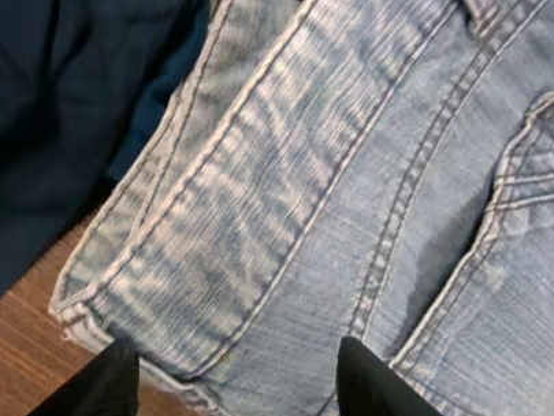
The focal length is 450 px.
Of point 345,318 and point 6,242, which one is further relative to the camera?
point 345,318

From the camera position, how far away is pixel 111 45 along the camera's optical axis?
0.124 meters

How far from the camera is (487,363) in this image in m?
0.204

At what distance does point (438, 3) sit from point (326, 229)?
3.98 inches

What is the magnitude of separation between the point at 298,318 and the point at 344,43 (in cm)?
10.0

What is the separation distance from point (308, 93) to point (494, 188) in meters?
0.104

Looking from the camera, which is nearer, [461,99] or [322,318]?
[322,318]

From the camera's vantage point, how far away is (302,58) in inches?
6.04

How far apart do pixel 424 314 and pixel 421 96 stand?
89 millimetres

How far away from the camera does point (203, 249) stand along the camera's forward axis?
13.7 cm

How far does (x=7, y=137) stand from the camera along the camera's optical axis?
12.1 centimetres

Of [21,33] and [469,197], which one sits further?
[469,197]

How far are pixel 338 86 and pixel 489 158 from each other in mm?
85

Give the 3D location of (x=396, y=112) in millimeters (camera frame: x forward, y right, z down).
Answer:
(177, 46, -37)

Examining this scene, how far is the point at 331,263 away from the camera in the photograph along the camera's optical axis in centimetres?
16.5

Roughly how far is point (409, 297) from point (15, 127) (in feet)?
0.512

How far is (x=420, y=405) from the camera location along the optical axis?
6.7cm

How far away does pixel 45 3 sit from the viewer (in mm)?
121

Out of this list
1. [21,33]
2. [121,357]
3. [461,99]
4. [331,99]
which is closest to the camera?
[121,357]

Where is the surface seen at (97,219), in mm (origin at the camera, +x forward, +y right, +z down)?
(141, -59, 4)

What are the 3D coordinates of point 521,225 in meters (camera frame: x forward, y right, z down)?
(0.212, 0.112, 0.008)

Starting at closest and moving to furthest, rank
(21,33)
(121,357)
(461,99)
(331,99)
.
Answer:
1. (121,357)
2. (21,33)
3. (331,99)
4. (461,99)

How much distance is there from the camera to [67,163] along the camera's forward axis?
0.136 metres
